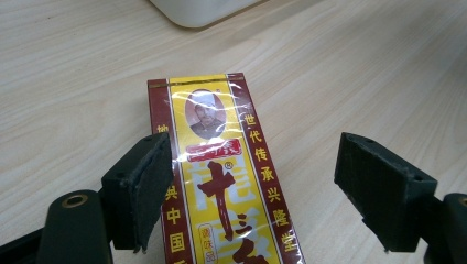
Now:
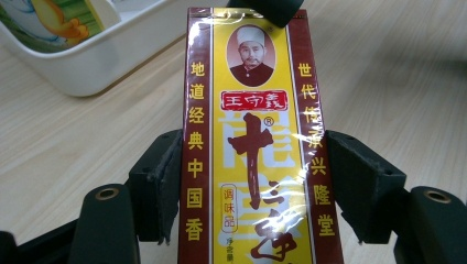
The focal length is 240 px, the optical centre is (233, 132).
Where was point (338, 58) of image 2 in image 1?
[426, 47]
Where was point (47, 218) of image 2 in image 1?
hidden
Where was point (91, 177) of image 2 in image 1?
hidden
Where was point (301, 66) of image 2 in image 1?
moved
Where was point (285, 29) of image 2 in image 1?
moved
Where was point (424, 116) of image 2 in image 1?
out of view
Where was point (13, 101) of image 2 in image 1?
[119, 20]
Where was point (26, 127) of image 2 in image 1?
[132, 45]
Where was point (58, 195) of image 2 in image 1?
hidden
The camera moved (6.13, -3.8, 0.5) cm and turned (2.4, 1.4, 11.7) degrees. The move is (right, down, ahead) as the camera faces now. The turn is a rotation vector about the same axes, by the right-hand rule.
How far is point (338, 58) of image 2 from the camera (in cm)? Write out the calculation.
In image 1: (426, 47)
Lens distortion: small
With the camera's turn undone = (426, 47) rotated by (-2.4, -1.4, -11.7) degrees = (394, 24)
Disparity in x = 394 − 338 = 56 px
Pixels from centre = 394 − 233 = 161 px
Depth = (focal length × move right − pixels from centre × move ahead) ÷ disparity = (240 × 6.13 − 161 × 0.5) ÷ 56 = (1471.2 − 80.5) ÷ 56 = 1390.7 ÷ 56 = 24.8 cm
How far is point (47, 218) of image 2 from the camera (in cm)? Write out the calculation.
In image 1: hidden, so can't triangulate
Estimated depth ≈ 14.6 cm
